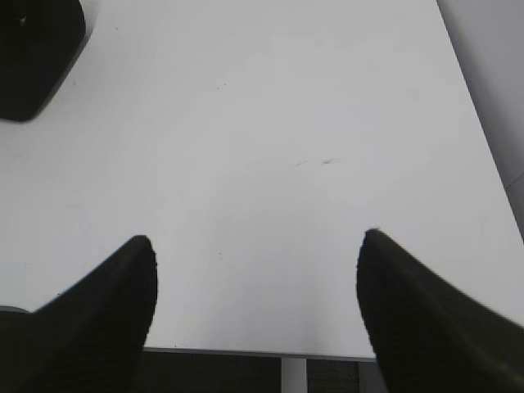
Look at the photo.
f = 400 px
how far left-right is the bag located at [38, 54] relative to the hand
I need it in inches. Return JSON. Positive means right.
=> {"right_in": -8.0}
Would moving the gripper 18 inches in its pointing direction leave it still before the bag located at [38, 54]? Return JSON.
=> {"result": false}
